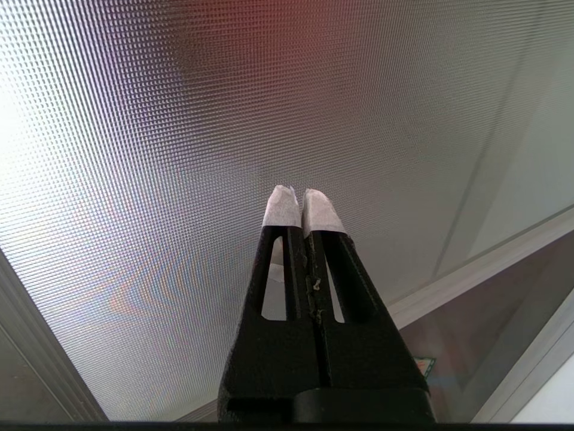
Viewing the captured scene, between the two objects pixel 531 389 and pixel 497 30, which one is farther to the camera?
pixel 531 389

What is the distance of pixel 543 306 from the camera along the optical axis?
0.533 m

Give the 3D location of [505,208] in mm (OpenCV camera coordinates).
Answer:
(233, -7, 427)

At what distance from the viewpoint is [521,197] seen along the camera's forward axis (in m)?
0.419

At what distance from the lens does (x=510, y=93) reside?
13.38 inches

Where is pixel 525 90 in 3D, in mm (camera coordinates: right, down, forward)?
(202, -106, 340)

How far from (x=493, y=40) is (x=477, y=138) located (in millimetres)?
85

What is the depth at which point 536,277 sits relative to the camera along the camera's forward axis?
49.7 cm

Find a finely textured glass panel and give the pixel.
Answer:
[122,149]

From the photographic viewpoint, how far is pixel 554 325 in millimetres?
562

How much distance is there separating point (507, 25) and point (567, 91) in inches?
3.56

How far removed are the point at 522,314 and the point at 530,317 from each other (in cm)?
1.3

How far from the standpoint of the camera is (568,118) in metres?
0.362

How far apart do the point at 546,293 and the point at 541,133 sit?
24.8 centimetres

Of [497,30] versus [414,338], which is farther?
[414,338]

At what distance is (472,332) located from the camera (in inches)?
22.57

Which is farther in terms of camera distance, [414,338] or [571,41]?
[414,338]

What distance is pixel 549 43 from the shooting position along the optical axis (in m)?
0.312
